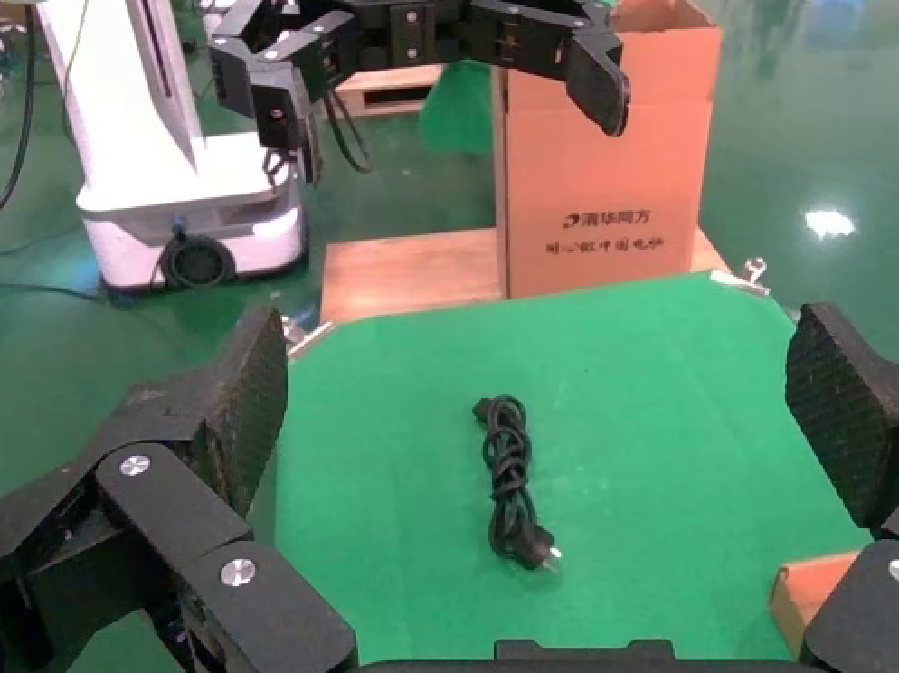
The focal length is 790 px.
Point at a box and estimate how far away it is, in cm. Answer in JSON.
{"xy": [596, 190], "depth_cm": 170.0}
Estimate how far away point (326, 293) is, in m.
2.312
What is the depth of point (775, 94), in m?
2.942
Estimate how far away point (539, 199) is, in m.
1.702
